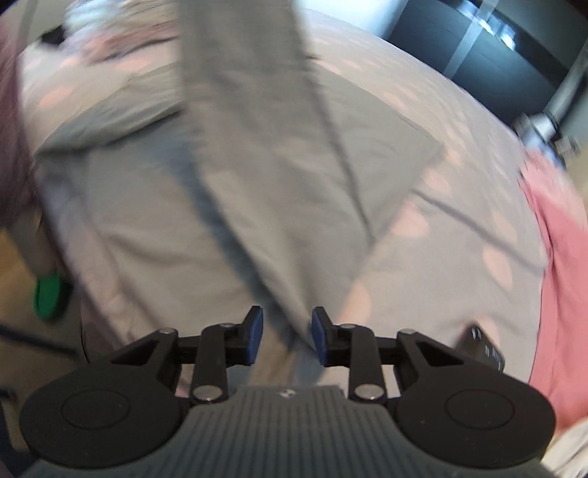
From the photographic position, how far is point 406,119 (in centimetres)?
48.3

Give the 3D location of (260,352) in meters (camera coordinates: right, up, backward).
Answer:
(-0.021, -0.074, -0.180)

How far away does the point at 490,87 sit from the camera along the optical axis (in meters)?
1.585

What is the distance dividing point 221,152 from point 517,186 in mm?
790

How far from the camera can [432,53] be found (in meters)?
1.763

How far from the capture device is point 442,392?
0.051 metres

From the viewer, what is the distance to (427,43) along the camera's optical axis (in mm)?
1728

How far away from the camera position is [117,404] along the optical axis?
0.145 ft

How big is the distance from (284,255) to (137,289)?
0.373ft

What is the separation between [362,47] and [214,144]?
0.987 meters

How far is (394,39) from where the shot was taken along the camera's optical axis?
189.8 cm

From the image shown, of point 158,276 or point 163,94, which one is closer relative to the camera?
point 158,276

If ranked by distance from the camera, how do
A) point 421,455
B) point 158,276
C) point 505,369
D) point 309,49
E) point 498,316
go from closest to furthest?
point 421,455 < point 158,276 < point 505,369 < point 498,316 < point 309,49

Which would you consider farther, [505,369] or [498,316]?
[498,316]

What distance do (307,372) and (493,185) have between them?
564 millimetres

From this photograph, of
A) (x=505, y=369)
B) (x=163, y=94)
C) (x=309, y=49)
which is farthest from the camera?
(x=309, y=49)

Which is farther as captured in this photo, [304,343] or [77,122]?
[77,122]

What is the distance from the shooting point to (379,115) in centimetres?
44.8

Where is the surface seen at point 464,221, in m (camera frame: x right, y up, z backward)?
(0.253, 0.035, -0.340)

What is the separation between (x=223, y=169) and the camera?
218mm

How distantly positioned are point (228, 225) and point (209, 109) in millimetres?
108

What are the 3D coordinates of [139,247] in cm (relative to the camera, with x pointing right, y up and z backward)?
(-11.8, -0.1, -19.3)

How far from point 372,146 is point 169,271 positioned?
31.8 centimetres
